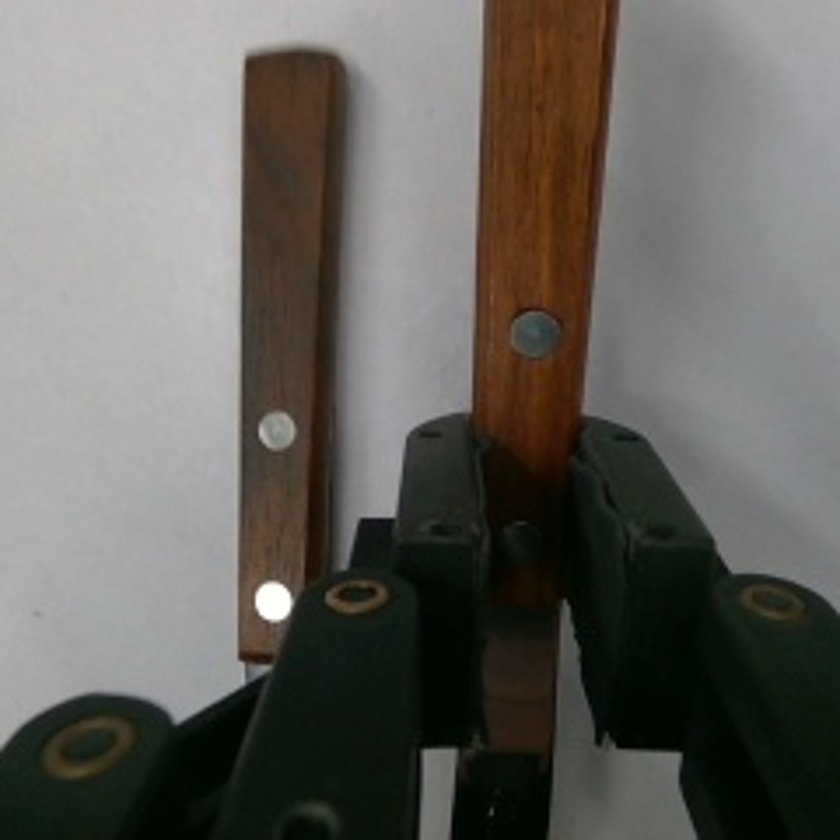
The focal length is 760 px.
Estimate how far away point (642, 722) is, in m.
0.071
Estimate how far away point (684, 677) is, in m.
0.070
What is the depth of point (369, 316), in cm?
12.7
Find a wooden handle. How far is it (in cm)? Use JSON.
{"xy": [292, 78], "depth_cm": 11.9}
